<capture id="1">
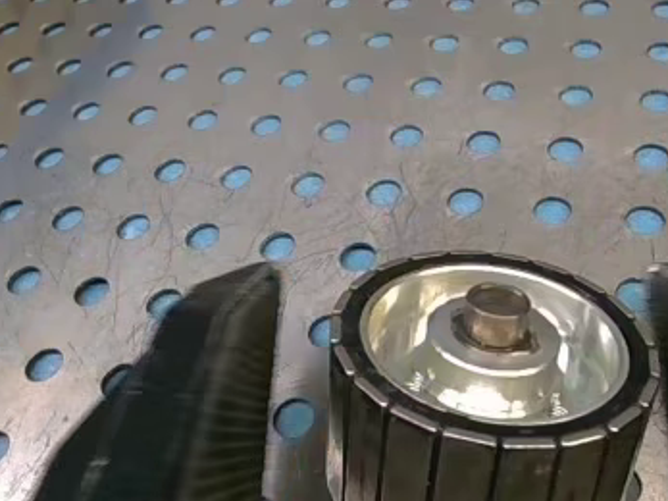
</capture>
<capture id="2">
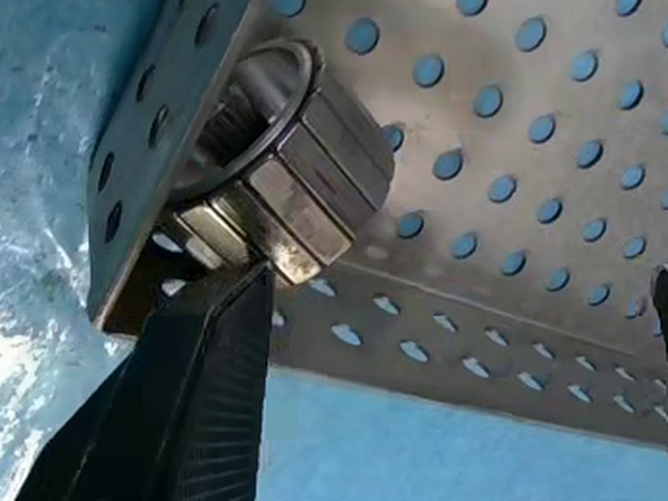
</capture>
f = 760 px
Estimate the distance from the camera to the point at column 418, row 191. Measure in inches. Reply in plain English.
6.2 inches from the camera.
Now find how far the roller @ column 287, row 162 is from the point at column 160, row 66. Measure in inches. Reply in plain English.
The distance is about 1.0 inches.
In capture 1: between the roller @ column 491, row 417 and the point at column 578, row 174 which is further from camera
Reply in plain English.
The point at column 578, row 174 is further away.
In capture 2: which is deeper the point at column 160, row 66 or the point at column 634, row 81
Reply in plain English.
The point at column 634, row 81 is deeper.
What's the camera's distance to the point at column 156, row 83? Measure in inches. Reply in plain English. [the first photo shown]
Depth: 6.9 inches.
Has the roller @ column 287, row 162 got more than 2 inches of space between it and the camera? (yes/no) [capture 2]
yes
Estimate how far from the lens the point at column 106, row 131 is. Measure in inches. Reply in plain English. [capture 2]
5.1 inches, roughly.
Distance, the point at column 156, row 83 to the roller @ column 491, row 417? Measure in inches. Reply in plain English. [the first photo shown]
My estimate is 4.9 inches.
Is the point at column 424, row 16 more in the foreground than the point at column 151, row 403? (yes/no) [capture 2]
no
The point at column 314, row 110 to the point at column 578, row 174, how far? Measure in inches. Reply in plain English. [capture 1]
I get 2.2 inches.
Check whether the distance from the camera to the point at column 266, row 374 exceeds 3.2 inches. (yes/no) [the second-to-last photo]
yes
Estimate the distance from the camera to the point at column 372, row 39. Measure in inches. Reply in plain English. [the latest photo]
Depth: 5.4 inches.
